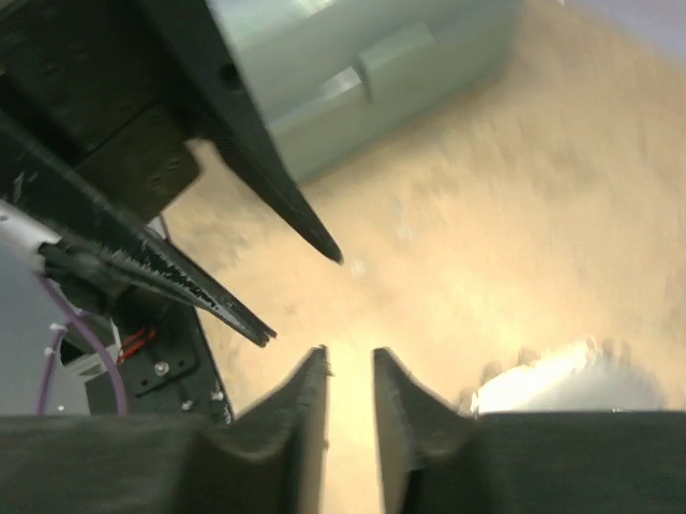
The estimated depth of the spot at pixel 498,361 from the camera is 0.43 metres.
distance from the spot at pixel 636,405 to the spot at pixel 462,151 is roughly 0.35 metres
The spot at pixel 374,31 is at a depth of 0.50 metres.
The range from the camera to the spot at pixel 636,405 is 0.39 metres.
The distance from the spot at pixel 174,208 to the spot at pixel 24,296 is 0.21 metres.
